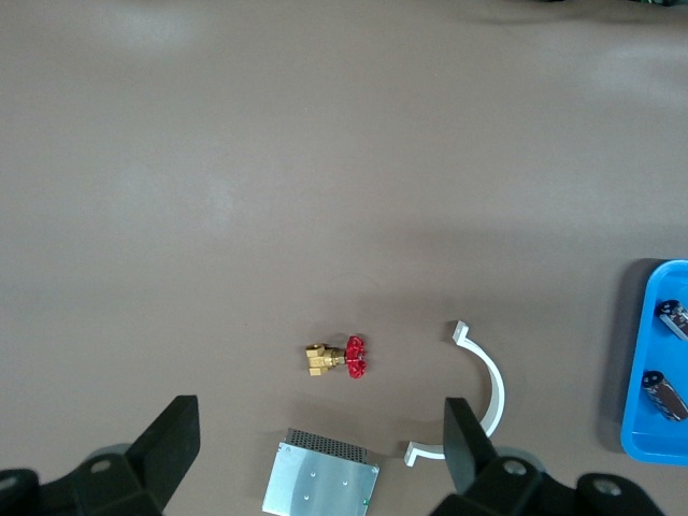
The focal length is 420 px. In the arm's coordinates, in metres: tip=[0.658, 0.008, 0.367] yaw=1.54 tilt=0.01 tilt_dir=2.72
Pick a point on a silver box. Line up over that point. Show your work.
Silver box: at (320, 475)
Spot straight below the gripper: (338, 289)
Error right in the image ~ -0.026 m
Error up in the image ~ -0.232 m
Image right, in the arm's axes = (cos(yaw), sin(yaw)) = (cos(1.54), sin(1.54)) = (0.031, 1.000)
Image up, in the arm's axes = (-sin(yaw), cos(yaw)) = (-1.000, 0.031)
Move = error right * image right + error up * image up = -0.026 * (0.031, 1.000) + (-0.232) * (-1.000, 0.031) = (0.231, -0.033) m
New position = tip + move = (0.658, 0.008) + (0.231, -0.033) = (0.889, -0.025) m
Length of the move = sqrt(0.231**2 + (-0.033)**2) = 0.233 m
Lined up before the move (within 0.02 m)? 0.233 >= 0.02, so no
